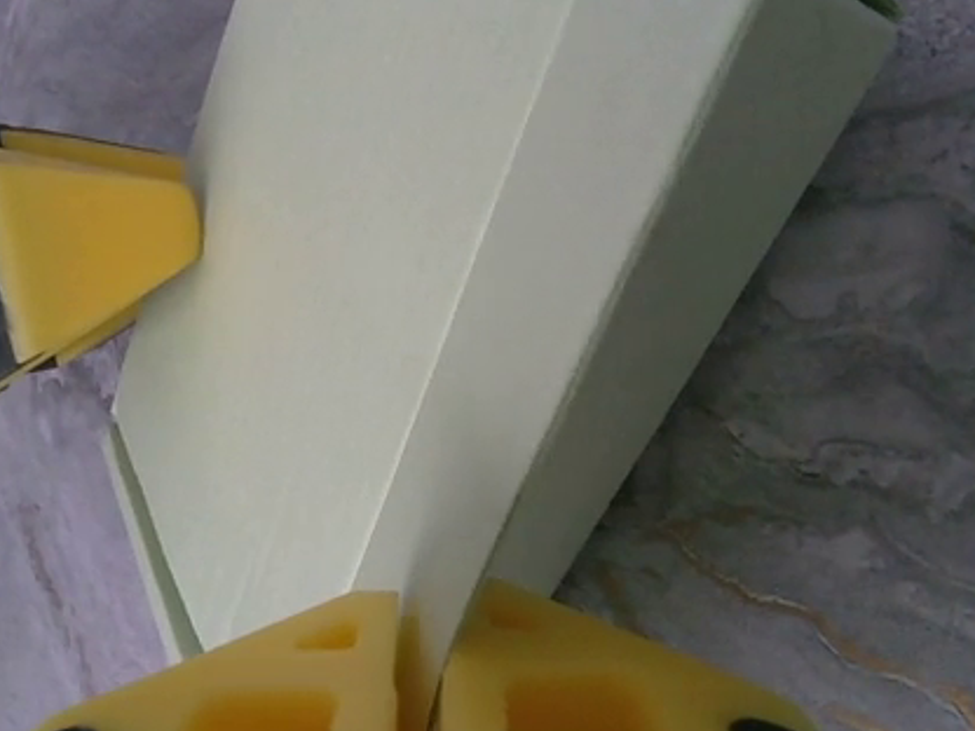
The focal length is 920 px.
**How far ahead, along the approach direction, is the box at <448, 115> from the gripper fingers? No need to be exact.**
roughly 4 centimeters

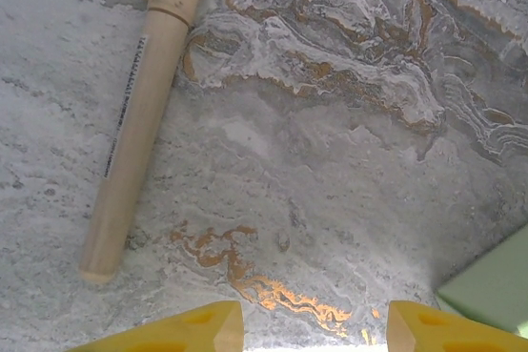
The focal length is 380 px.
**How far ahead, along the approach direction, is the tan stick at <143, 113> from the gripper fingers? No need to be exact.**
roughly 3 centimeters

